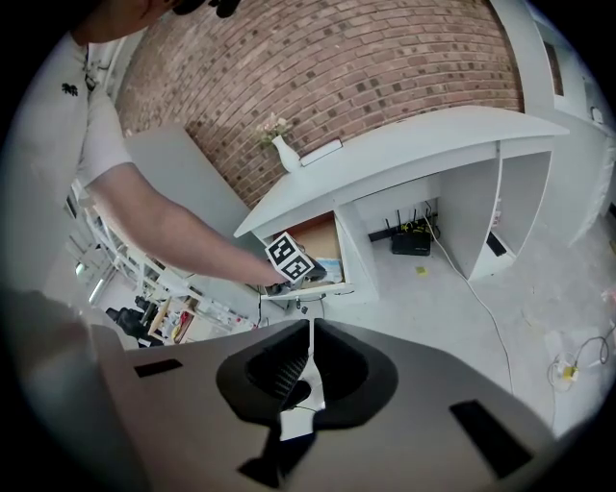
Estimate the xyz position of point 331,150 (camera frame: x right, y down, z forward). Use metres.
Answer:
(0.111, -0.471, 0.641)

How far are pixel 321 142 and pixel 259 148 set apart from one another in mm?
401

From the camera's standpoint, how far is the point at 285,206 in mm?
414

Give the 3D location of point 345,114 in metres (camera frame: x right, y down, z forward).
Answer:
(0.196, -0.713, 0.623)

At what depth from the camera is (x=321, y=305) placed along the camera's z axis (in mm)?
1006

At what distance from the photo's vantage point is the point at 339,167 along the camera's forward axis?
41.3 cm

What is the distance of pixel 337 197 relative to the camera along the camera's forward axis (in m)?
0.349

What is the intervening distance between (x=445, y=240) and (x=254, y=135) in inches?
54.98

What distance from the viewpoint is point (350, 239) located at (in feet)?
1.615

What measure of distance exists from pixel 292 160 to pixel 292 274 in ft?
2.324

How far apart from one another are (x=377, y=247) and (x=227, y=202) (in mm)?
1141

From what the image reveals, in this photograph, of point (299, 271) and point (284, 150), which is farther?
point (284, 150)

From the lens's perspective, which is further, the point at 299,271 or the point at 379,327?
the point at 379,327

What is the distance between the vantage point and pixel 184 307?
101.4 centimetres

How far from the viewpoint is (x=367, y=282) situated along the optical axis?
671 mm

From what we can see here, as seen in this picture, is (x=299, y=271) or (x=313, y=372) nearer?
(x=299, y=271)

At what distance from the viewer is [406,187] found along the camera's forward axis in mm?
715

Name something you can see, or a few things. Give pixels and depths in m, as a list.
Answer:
- desk (404, 145): 0.298 m
